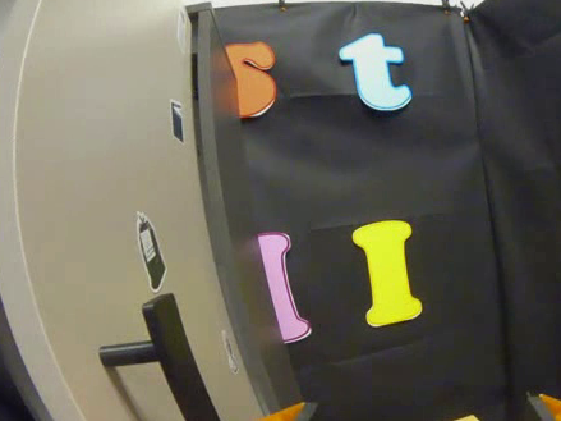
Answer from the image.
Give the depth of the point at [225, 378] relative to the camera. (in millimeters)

The depth is 305 mm.

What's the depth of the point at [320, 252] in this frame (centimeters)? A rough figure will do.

The depth is 91 cm.

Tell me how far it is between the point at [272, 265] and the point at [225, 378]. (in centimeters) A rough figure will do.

It comes to 59 cm.

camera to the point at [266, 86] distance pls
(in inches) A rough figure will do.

Close to 36 in.

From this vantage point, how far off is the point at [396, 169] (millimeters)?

Approximately 933 mm.

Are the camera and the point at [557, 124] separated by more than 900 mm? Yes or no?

No

